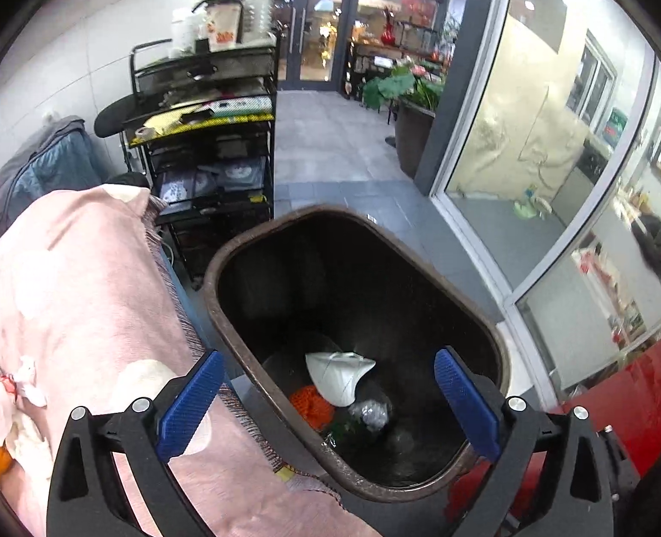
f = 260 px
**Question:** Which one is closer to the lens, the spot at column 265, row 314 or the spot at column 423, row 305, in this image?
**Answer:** The spot at column 423, row 305 is closer.

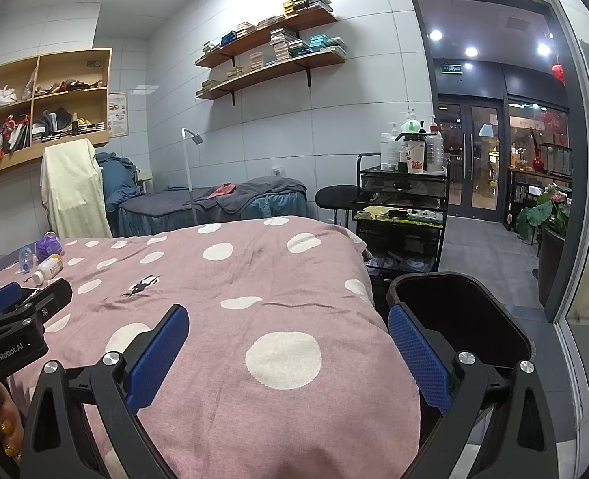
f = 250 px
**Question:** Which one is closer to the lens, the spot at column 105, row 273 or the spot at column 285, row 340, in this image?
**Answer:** The spot at column 285, row 340 is closer.

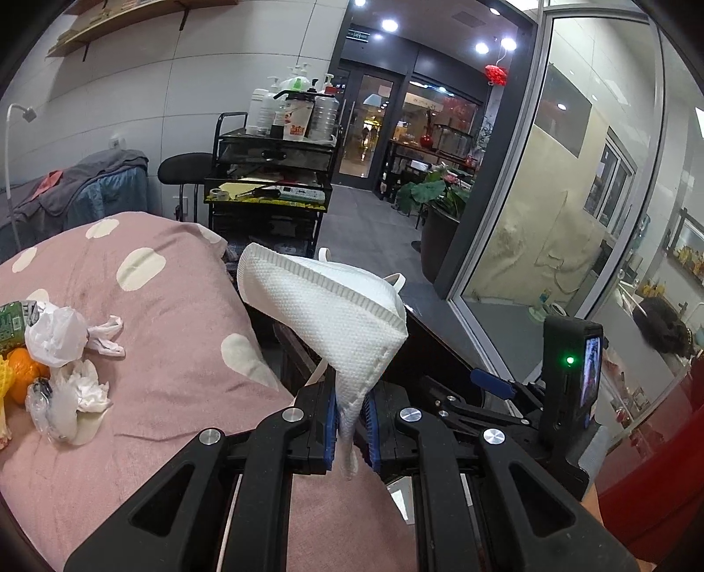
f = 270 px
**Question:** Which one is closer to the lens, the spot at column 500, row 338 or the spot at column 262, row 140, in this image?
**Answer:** The spot at column 262, row 140 is closer.

